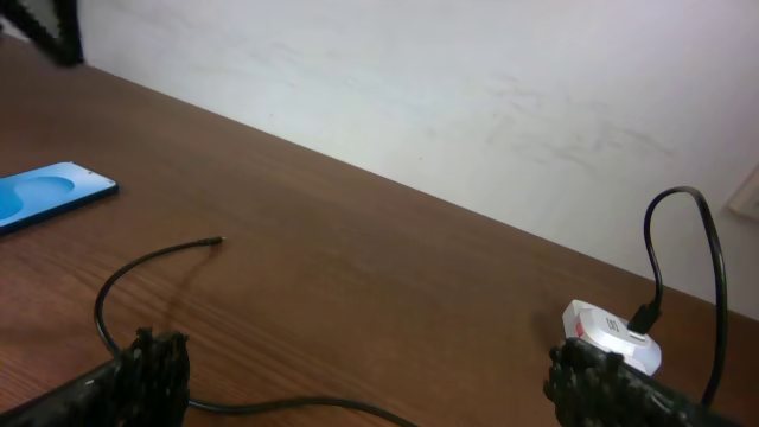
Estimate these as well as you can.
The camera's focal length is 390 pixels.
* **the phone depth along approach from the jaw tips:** 11 inches
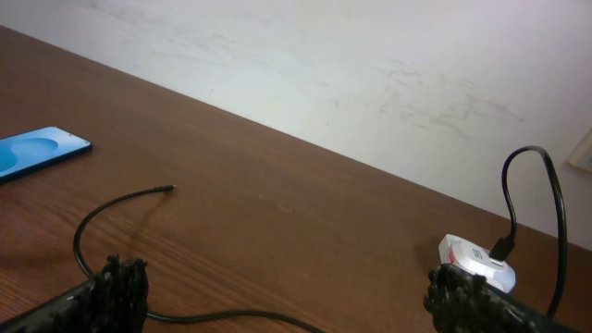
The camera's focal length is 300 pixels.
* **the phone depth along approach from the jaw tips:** 11 inches
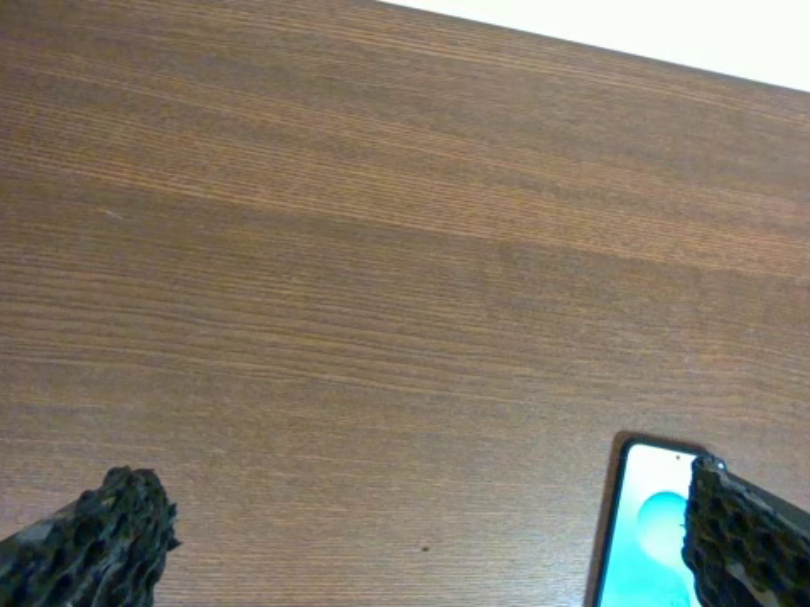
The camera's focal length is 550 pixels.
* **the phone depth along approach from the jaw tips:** 7 inches
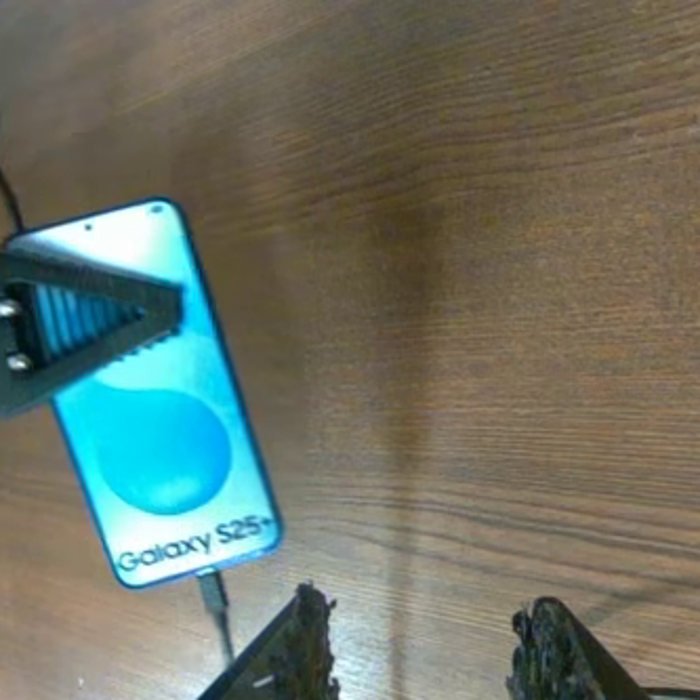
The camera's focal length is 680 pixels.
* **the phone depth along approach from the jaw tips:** 7 inches
